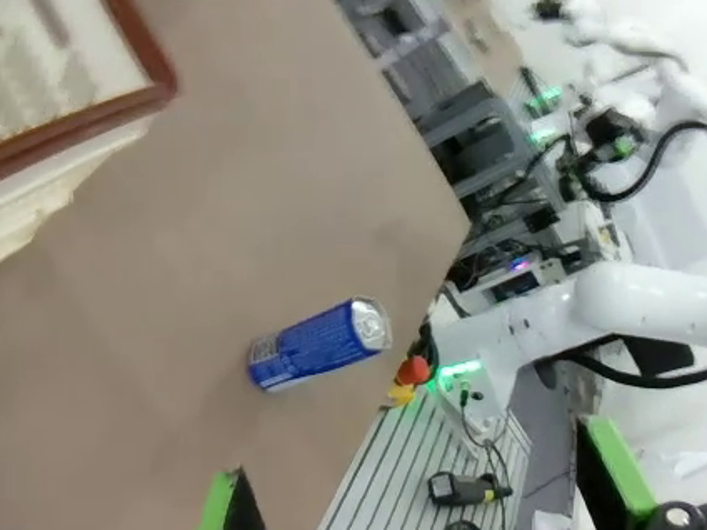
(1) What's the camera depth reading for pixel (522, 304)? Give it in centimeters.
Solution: 98.3 centimetres.
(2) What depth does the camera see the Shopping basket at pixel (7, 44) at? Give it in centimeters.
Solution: 33.3 centimetres.
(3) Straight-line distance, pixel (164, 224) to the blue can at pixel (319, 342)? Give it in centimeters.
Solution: 17.6 centimetres.
